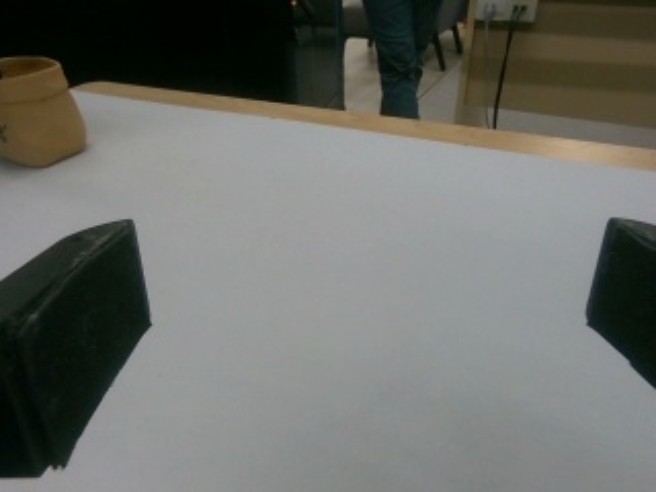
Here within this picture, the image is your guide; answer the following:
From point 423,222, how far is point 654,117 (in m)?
1.409

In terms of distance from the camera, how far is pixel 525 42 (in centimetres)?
135.8

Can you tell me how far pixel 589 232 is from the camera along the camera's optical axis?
0.281 meters

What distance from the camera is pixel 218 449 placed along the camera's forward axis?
0.577 feet

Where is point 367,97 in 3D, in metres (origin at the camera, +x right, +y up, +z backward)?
(0.241, 0.890, -2.660)

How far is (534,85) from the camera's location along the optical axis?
4.637 ft

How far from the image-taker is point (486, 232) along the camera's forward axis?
0.287 m

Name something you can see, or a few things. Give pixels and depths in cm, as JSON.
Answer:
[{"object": "cup", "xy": [27, 111], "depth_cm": 37.1}]

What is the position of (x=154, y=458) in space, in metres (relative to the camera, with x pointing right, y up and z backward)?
(-0.068, -0.083, -0.174)

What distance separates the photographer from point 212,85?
1.400 m

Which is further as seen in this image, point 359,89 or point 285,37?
point 359,89

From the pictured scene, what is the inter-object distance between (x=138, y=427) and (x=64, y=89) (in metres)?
0.328

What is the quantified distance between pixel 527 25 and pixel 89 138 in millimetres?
1345

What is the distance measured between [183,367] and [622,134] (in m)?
2.268

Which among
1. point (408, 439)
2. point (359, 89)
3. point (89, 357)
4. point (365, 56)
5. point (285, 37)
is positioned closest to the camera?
point (89, 357)

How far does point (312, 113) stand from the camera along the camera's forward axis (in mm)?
544

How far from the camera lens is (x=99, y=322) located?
0.074 m

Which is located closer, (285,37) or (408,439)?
(408,439)
